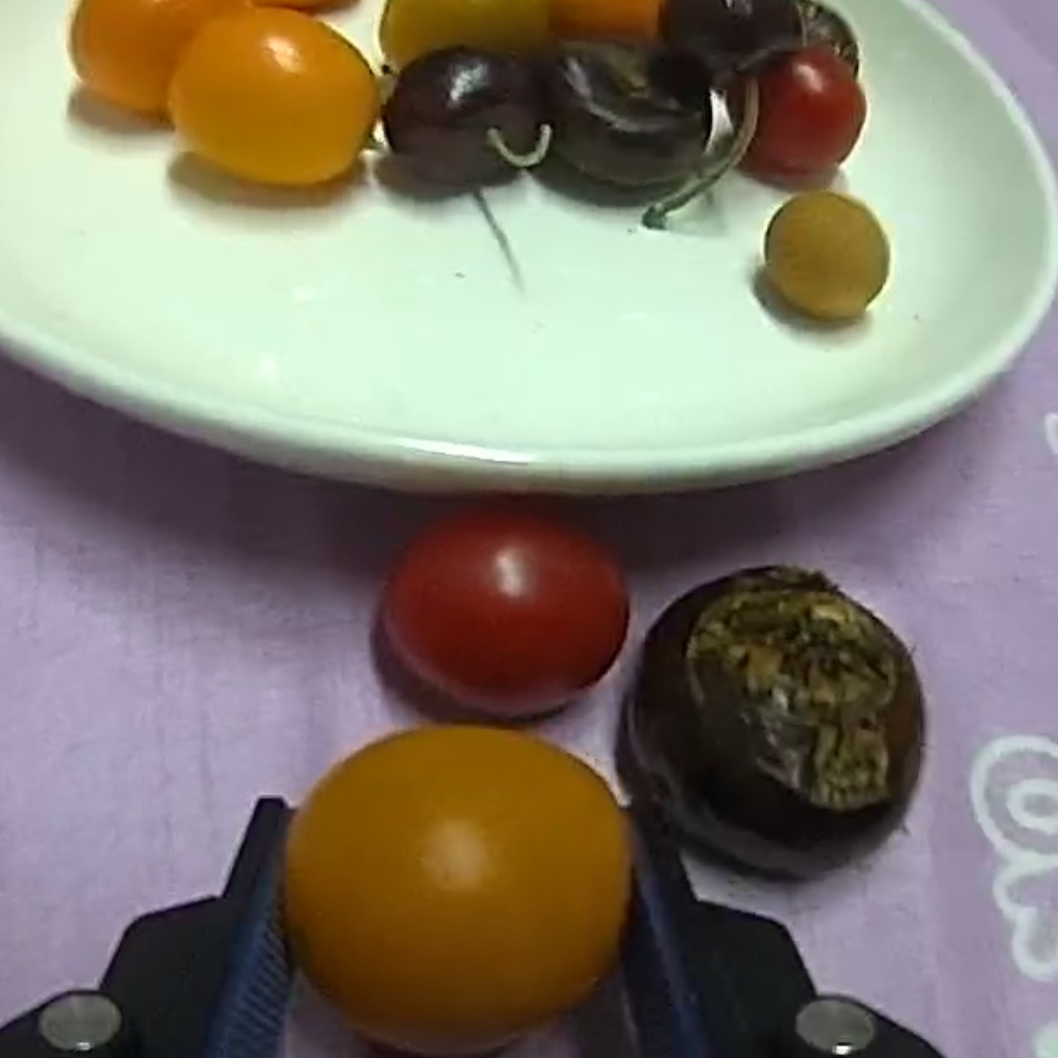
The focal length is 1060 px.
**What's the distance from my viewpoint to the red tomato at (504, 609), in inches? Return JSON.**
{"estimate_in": 5.2}

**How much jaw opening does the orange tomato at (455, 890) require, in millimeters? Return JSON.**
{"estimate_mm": 35}

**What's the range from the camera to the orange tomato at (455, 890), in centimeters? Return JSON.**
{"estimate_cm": 9.5}

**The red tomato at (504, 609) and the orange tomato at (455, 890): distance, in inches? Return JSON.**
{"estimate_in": 1.8}

